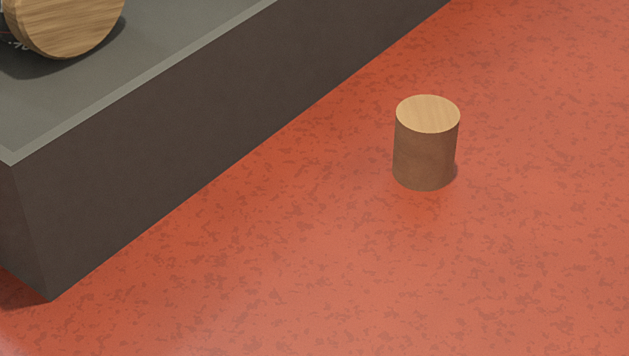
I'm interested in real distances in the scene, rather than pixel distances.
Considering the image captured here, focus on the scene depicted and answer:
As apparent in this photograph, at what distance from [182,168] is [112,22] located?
0.464 ft

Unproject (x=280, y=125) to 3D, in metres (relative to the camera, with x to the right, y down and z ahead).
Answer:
(-0.018, -0.027, 0.465)

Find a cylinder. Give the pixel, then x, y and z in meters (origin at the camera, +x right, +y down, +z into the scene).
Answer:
(425, 142), at (0.050, -0.016, 0.411)

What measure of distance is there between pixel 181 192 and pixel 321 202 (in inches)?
2.58

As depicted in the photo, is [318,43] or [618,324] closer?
[618,324]

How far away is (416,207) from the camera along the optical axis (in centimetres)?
42.2

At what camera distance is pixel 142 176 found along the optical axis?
0.39 m

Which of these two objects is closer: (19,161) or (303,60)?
(19,161)

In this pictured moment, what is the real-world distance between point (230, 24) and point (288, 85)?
63 mm

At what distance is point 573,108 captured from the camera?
479 mm

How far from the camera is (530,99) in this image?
0.48m

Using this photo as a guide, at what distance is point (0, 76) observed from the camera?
499mm

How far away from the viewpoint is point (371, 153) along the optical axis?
1.483 feet

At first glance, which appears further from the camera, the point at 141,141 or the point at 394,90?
the point at 394,90

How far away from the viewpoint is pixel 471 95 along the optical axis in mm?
488

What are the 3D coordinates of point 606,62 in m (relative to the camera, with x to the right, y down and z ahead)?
(0.165, -0.065, 0.511)

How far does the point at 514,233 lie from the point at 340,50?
5.54 inches

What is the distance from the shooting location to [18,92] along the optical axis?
1.598 ft
